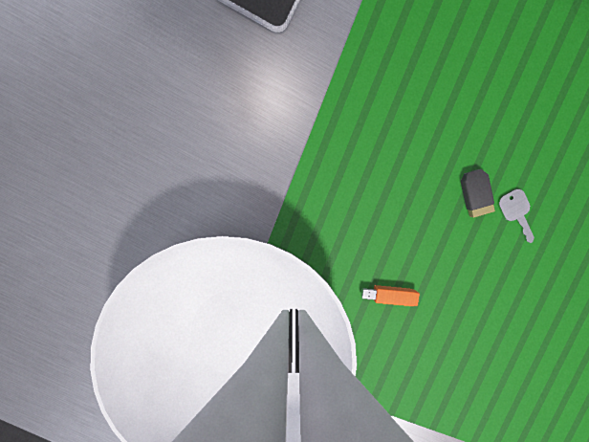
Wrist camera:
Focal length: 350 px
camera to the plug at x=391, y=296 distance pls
31.3 cm
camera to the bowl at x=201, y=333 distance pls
31.7 cm
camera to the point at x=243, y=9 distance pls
28.8 cm
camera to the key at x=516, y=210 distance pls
31.8 cm
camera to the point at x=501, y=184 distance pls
31.8 cm
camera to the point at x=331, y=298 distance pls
26.2 cm
